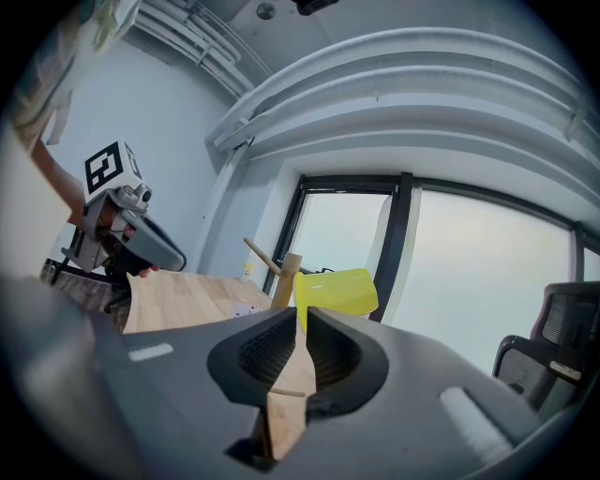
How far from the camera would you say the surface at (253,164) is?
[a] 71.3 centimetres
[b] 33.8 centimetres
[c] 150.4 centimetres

c

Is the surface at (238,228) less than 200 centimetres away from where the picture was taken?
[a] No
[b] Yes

b

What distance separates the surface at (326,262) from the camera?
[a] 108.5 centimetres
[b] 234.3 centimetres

a

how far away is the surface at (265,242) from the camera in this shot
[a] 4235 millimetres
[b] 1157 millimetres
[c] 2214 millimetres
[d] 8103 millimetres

b

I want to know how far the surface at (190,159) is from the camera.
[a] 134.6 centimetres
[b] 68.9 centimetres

a

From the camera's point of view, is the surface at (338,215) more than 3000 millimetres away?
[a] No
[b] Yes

a

